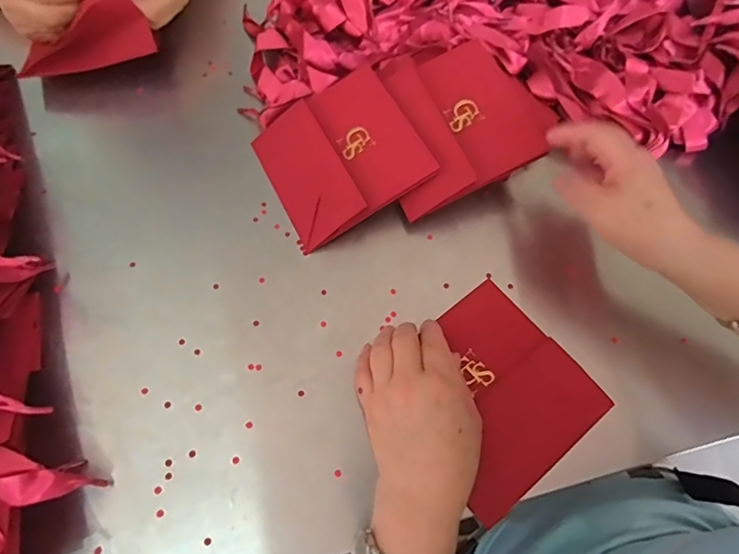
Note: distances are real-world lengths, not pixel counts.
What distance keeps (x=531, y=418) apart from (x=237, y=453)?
22.9cm

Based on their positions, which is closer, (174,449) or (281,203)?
(174,449)

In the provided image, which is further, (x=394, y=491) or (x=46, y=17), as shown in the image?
(x=46, y=17)

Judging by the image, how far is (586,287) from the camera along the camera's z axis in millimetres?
483

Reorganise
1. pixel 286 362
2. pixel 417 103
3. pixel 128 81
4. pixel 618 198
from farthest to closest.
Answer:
pixel 128 81 → pixel 417 103 → pixel 286 362 → pixel 618 198

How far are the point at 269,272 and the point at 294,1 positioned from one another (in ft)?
0.988

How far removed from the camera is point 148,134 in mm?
484

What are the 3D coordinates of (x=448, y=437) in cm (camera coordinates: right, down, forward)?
(5.2, 10.7, 31.6)

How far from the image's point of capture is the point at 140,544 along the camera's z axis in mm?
332

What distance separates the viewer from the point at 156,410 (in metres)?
0.371

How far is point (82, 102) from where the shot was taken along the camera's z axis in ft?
1.615

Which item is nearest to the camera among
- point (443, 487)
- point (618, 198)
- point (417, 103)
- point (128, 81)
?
point (443, 487)

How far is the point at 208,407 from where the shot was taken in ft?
1.225

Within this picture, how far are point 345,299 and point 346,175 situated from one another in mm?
113

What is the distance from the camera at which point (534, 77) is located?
1.556 ft

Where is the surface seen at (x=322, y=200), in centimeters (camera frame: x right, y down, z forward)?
(-4.3, -7.0, 43.4)

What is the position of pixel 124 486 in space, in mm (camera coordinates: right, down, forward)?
(-180, 154, 349)

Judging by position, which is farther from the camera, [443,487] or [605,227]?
[605,227]

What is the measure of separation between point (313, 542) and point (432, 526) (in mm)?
92

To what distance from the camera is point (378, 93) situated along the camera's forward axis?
452 mm

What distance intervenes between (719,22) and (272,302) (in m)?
0.521

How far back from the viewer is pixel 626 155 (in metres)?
0.349

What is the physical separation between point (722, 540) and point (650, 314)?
240mm
